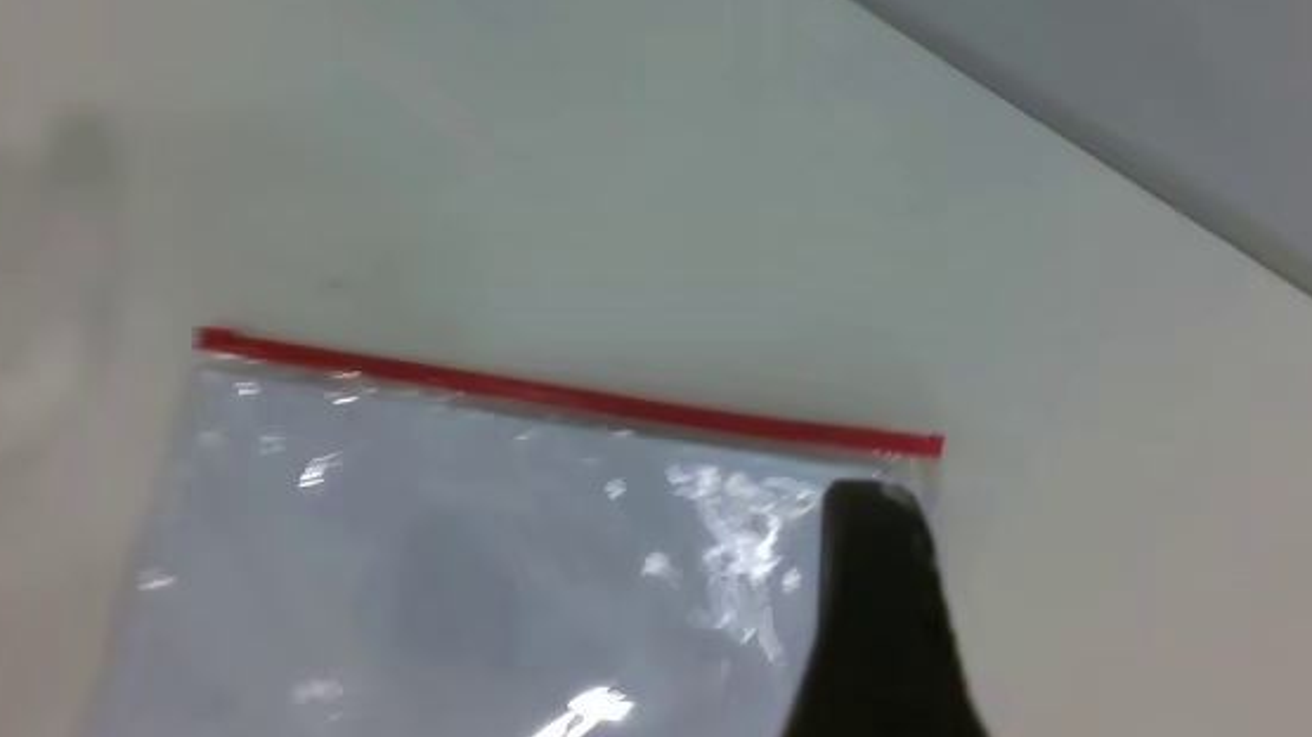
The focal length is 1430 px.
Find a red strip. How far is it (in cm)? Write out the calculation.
Position in the image: (228, 341)
Endpoints: (194, 340), (940, 451)
Size in pixels = sqrt((940 - 194)^2 + (451 - 340)^2) = 754 px
Physical size: about 32.5 cm
Depth = focal length * physical size / size in pixels = 1430 * 32.5 / 754 = 61.6 cm
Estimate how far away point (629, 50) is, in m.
0.68
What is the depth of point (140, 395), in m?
0.63
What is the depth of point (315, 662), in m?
0.58
